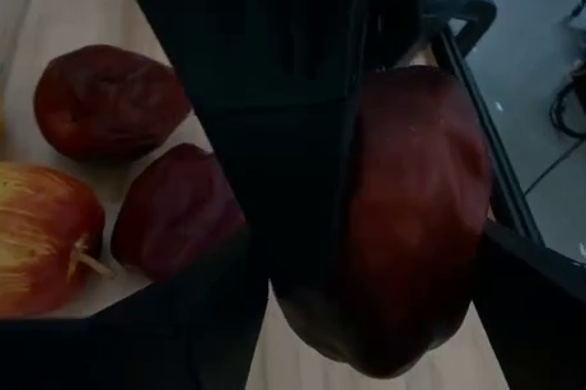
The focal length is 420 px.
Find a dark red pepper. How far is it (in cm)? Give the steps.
Location: (111, 102)
Opposite edges: (112, 46), (112, 160)
Apparent size = 160 − 46 = 114 px
Physical size ≈ 6.8 cm
Depth = focal length × physical size / apparent size = 420 × 6.8 / 114 = 25.1 cm
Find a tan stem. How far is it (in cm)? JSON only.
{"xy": [85, 258], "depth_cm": 20.5}
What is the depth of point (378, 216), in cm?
7.9
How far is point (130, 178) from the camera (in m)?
0.28
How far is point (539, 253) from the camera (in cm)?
8.2
